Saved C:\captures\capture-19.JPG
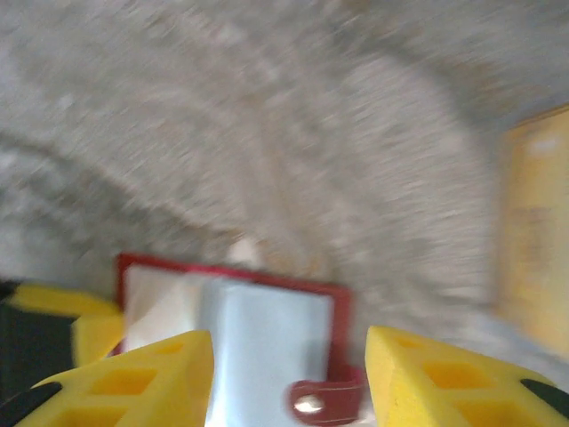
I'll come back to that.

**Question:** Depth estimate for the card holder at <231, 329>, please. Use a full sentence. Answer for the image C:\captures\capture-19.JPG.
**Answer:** Seen from the camera, the card holder at <231, 329> lies at a depth of 20.2 cm.

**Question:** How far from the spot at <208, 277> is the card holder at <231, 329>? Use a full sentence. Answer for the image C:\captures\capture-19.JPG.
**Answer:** Measured in 3D, the distance from the card holder at <231, 329> to the spot at <208, 277> is 3.5 cm.

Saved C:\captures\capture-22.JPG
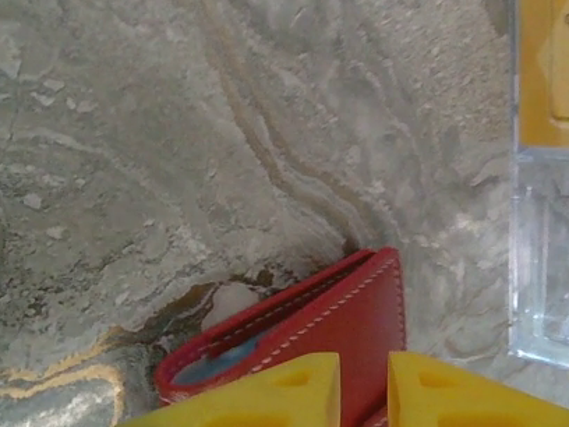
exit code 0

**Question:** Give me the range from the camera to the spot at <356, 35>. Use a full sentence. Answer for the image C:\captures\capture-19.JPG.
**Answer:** Looking through the camera, the spot at <356, 35> is about 18.6 cm away.

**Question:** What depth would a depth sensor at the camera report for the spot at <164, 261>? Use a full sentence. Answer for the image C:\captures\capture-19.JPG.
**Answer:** The estimated depth of the spot at <164, 261> from the camera is 22.6 cm.

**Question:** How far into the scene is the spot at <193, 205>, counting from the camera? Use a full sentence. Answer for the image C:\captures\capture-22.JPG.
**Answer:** The z-distance from the camera to the spot at <193, 205> is 11.9 cm.

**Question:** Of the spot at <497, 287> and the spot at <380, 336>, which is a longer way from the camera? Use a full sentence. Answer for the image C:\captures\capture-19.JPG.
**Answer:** Of the two, the spot at <497, 287> and the spot at <380, 336>, the farther is the spot at <497, 287>.

